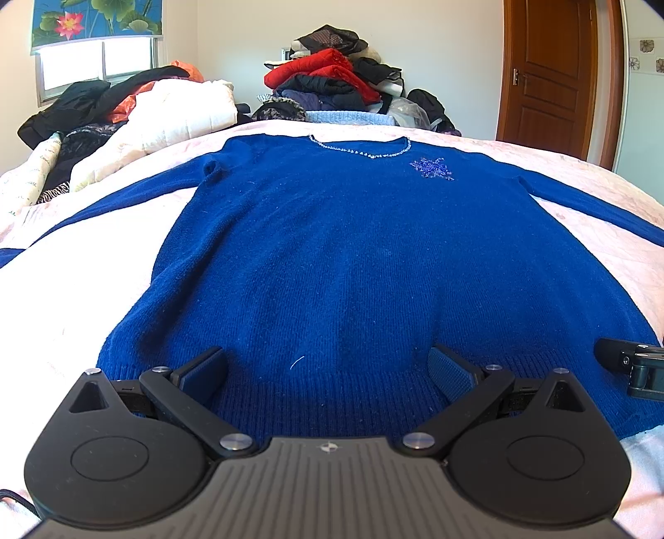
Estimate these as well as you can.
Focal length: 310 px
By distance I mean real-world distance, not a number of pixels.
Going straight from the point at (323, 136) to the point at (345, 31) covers 1.62 metres.
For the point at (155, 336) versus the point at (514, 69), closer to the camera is the point at (155, 336).
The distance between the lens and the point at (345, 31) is 1.54 metres.
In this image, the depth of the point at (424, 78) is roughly 1.93 metres.
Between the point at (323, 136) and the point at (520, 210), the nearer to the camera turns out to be the point at (520, 210).
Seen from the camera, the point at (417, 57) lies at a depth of 1.85 metres.
